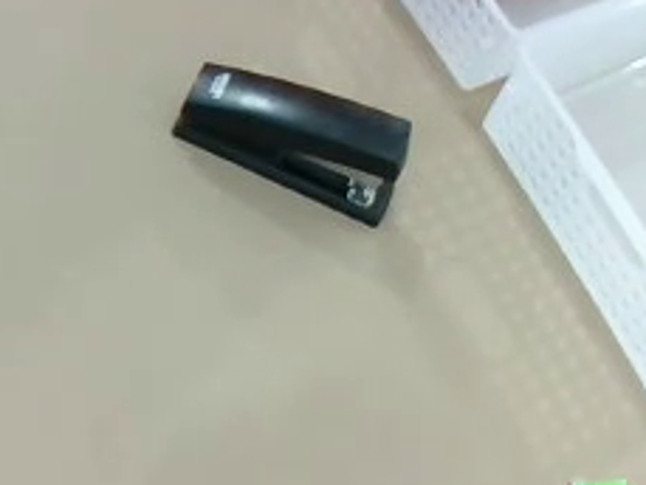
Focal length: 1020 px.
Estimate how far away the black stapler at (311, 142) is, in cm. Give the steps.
Actual size: about 11.2 cm
Edge pixels: (189, 95), (399, 177)
Apparent size = sqrt((399 - 189)^2 + (177 - 95)^2) = 225 px
Depth = focal length * actual size / apparent size = 1020 * 11.2 / 225 = 50.8 cm
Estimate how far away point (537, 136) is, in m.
0.522
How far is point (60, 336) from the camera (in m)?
0.481
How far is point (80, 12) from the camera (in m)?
0.557
